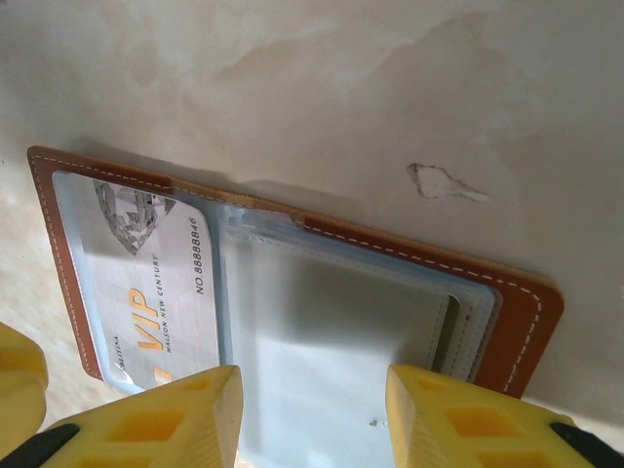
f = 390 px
The spot at (260, 157) lies at roughly 9.7 centimetres from the camera.
From the spot at (529, 38) to the spot at (487, 317) it is 5.4 centimetres.
Between the spot at (180, 83) and the spot at (583, 174), the more distant from the lens is the spot at (180, 83).
